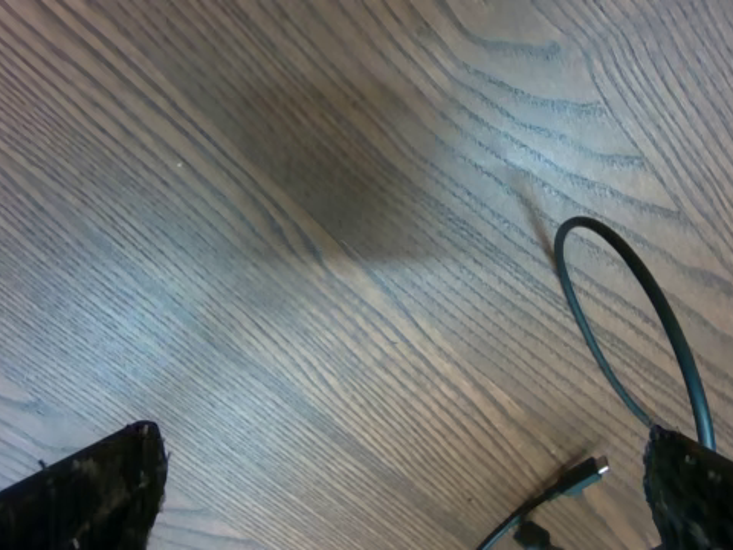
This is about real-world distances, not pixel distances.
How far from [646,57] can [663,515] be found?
0.18 meters

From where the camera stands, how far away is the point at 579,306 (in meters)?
0.23

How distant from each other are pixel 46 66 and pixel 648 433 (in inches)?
12.93

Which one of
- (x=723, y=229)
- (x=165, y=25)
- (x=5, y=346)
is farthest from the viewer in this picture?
(x=5, y=346)

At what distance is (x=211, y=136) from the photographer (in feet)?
0.69

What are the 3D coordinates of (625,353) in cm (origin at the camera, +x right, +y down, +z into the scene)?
(13.1, 4.0, 23.9)

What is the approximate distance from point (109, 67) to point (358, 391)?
17.6cm

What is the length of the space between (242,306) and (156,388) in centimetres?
6.4

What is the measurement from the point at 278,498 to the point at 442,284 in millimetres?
152

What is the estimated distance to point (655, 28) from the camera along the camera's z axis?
18.8 centimetres

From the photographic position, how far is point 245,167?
0.21m

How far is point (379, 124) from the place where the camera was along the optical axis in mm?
205

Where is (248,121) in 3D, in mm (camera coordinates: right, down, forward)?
(-48, -62, 207)

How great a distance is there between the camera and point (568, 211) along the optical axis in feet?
0.71

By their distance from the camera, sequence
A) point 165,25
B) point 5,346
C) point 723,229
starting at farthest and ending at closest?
point 5,346 > point 723,229 > point 165,25

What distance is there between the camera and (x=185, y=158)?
213 mm

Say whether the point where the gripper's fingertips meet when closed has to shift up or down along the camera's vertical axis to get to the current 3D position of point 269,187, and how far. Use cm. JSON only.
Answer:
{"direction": "up", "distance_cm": 7.1}

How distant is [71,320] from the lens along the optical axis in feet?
0.79

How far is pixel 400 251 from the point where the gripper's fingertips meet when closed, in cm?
13.7

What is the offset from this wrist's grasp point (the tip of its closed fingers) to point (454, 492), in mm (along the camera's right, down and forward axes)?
(41, 88, 178)

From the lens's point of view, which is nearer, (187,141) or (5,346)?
(187,141)

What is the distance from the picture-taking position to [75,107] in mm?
208

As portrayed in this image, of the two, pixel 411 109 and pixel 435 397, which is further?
pixel 435 397

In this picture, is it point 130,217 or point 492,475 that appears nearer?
point 130,217

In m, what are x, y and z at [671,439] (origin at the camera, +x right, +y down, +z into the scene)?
(0.054, 0.029, 0.083)

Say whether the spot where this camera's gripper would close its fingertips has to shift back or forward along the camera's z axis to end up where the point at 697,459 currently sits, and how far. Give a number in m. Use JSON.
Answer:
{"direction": "back", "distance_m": 0.020}

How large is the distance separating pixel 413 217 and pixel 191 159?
0.10m
